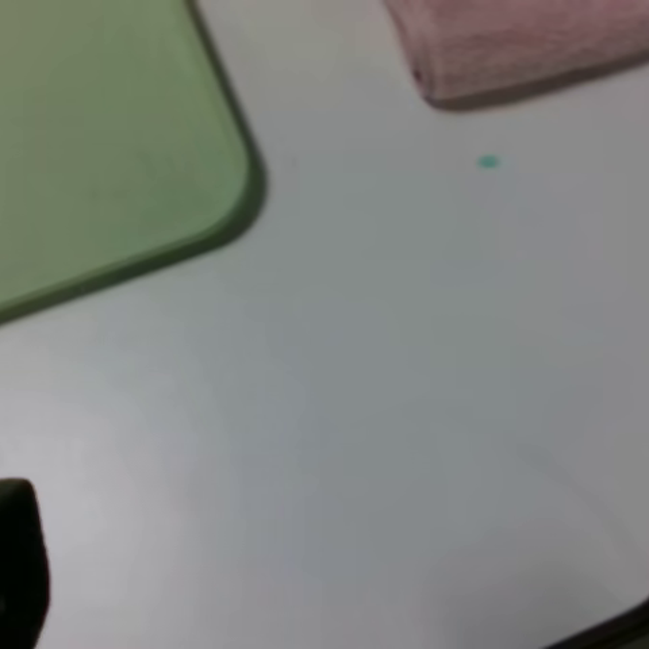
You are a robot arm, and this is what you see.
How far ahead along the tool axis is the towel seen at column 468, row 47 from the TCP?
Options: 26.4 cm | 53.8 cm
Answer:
26.4 cm
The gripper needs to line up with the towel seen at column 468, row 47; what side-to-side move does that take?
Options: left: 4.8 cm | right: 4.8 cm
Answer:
right: 4.8 cm
